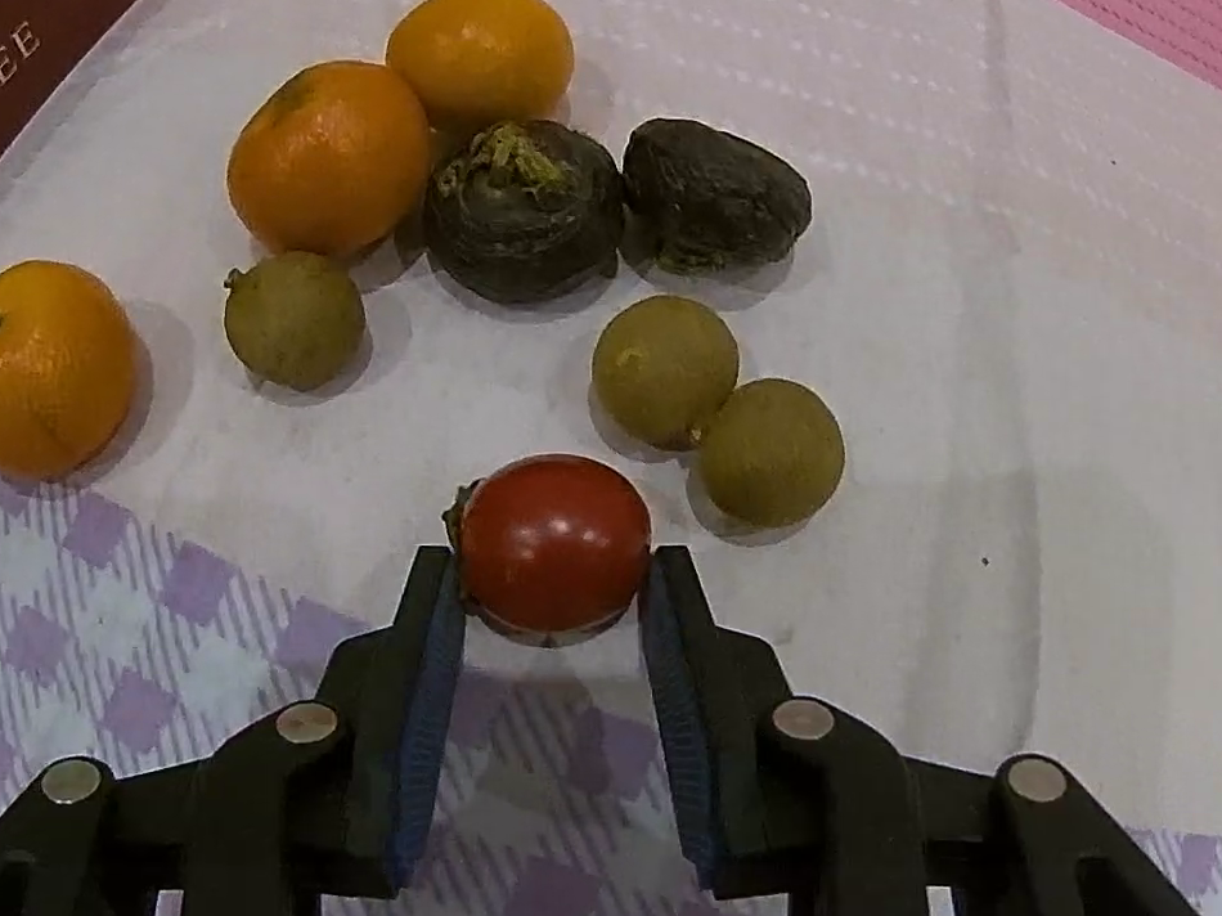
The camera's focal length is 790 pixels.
Image question: is the red tomato at pixel x=551, y=538 up or down from the dark brown wrinkled fruit at pixel x=715, y=201?
down
With an aperture of 60 millimeters, is the gripper wide enough for the red tomato at pixel x=551, y=538? Write 1 for yes and 0 for no.
1
